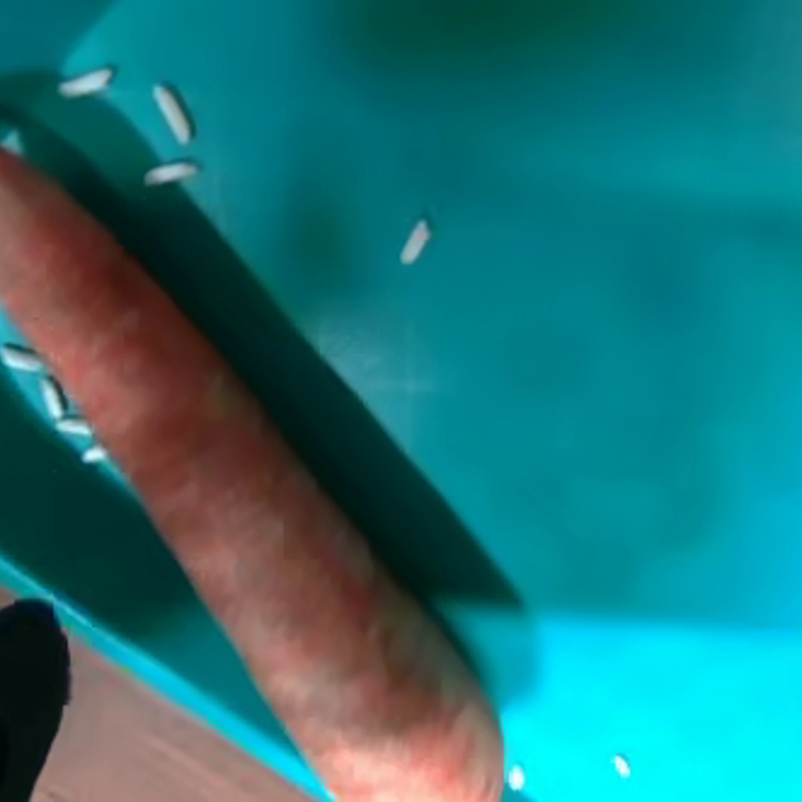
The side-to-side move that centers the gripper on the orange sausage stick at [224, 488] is 0.03 metres left.
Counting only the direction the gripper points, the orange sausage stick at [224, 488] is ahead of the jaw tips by 0.01 metres.
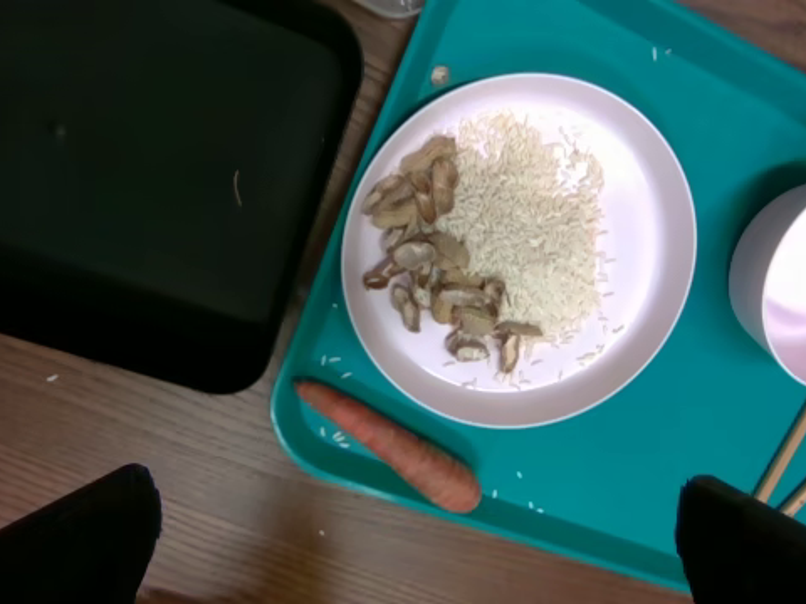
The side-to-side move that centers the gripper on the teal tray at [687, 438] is 0.17 metres right.
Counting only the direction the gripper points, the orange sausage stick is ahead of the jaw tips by 0.17 metres.
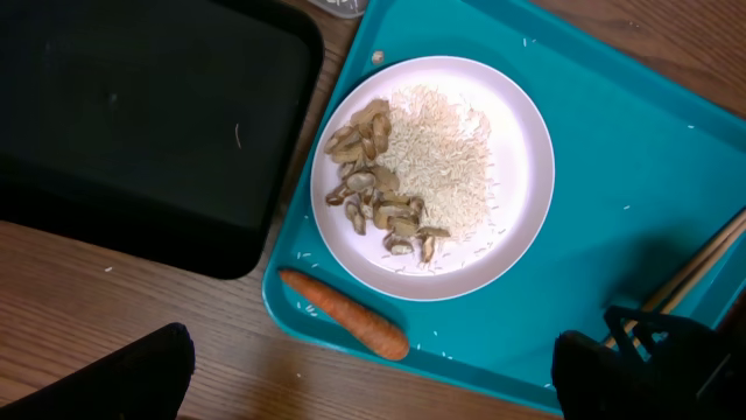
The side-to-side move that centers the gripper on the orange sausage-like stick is 0.02 metres left.
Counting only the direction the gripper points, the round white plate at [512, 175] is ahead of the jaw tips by 0.22 metres.
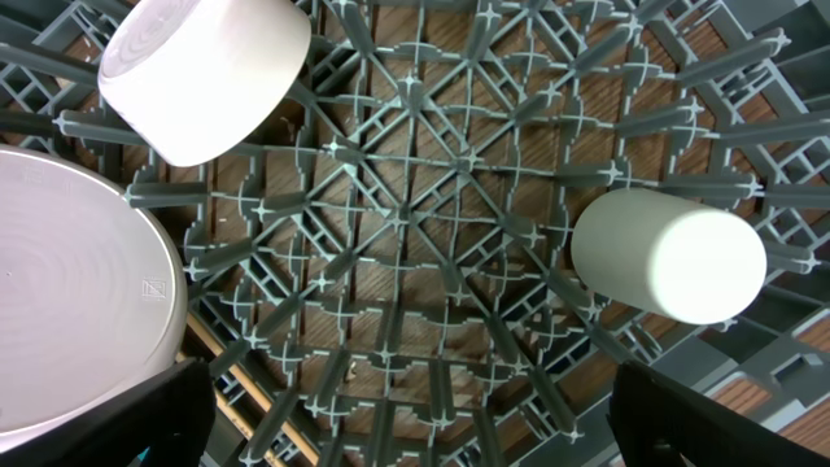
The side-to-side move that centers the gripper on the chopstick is 0.11 metres left.
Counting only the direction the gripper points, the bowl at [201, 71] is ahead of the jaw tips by 0.14 metres.
